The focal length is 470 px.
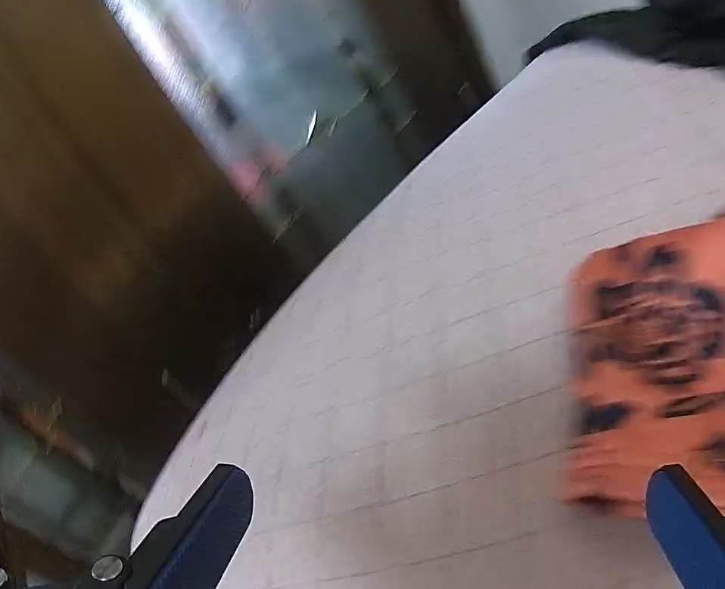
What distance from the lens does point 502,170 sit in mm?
374

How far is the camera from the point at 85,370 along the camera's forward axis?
24.12 inches

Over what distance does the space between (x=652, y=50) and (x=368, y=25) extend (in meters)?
0.48

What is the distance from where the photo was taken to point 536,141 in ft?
1.25

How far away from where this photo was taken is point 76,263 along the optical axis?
0.57 metres

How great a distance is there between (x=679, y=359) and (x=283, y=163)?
64.3 centimetres

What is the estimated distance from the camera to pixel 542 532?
17.0cm

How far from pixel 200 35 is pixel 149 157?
0.19m

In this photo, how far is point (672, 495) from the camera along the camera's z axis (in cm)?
7.9

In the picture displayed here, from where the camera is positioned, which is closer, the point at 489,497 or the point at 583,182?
the point at 489,497

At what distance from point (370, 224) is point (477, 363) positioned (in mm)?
199

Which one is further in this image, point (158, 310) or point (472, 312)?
point (158, 310)

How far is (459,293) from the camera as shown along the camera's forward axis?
0.30 m

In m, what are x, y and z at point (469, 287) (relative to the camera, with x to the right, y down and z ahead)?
(0.069, -0.005, 0.297)

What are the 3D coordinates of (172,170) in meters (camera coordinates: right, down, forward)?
(-0.273, -0.176, 0.611)

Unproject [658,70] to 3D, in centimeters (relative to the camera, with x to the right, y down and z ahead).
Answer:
(28.3, -23.6, 36.2)

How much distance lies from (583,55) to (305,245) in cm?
50.2

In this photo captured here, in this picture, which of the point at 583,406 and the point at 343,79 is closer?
the point at 583,406

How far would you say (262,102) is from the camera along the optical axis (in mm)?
654

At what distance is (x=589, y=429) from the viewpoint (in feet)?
0.56

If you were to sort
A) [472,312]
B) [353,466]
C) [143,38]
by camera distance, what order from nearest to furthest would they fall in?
[353,466]
[472,312]
[143,38]

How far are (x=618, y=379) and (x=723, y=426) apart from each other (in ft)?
0.17

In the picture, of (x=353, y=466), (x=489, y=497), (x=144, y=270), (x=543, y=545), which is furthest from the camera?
(x=144, y=270)
